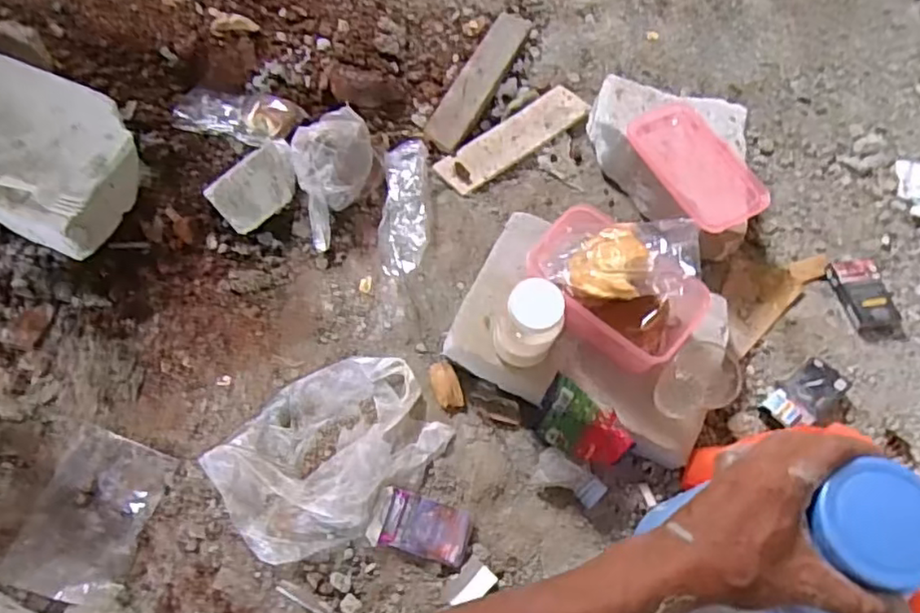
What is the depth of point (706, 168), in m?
0.801
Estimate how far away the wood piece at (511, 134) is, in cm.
91.7
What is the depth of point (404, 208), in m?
0.840
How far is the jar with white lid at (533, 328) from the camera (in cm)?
67.8
